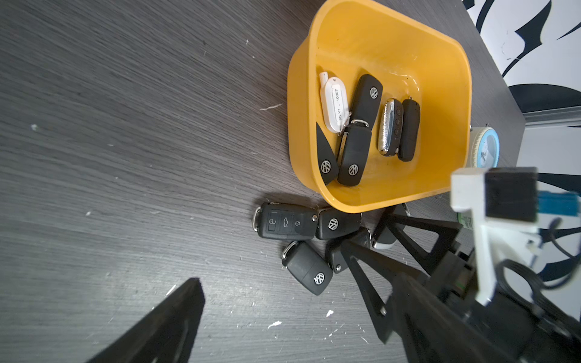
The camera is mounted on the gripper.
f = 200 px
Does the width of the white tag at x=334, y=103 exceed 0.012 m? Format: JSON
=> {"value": true}
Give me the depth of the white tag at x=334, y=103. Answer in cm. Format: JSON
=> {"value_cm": 21.0}
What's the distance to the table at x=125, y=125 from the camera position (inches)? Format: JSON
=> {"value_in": 5.9}
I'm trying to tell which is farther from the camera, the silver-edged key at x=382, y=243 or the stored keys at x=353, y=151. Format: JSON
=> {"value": "silver-edged key"}
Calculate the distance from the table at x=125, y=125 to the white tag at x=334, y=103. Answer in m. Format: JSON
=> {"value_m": 0.180}
